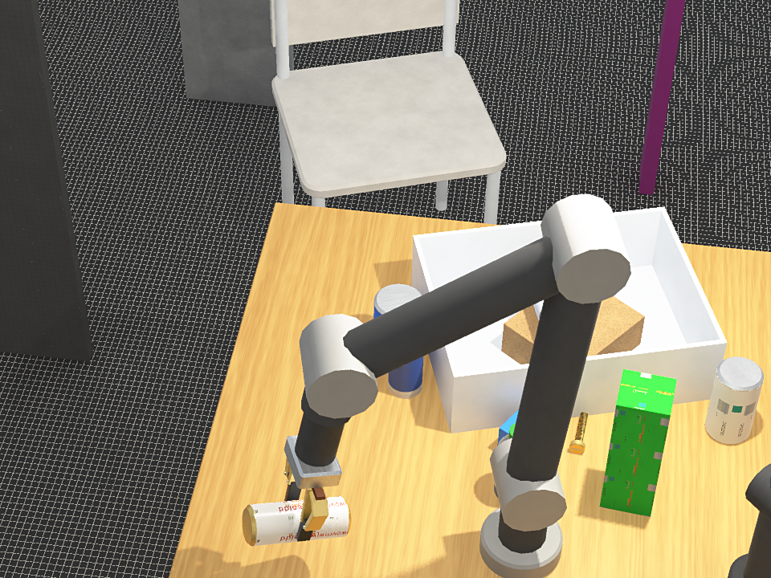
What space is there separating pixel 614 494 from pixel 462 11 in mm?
2618

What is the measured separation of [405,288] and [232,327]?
4.437 ft

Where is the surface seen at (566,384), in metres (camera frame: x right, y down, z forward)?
(0.217, 0.115, 1.975)

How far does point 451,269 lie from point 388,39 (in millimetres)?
2092

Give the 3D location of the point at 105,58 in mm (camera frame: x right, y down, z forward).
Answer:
(-760, -627, 4484)

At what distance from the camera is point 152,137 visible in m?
4.240

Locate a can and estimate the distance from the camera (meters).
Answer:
[287,522], 2.107 meters

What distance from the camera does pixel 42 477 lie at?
3.429 metres

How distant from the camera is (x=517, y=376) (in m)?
2.336

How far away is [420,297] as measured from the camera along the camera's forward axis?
192.1 centimetres

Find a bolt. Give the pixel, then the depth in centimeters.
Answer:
[578, 441], 235.8 centimeters

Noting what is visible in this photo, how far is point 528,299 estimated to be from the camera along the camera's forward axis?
1.871 metres

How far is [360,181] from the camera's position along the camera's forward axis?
134.45 inches

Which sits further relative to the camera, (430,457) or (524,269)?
(430,457)

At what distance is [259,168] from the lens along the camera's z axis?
4157 millimetres

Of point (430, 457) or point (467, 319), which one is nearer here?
point (467, 319)

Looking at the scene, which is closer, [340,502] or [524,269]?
[524,269]

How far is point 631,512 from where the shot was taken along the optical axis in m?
2.292

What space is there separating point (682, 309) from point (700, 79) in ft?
6.726
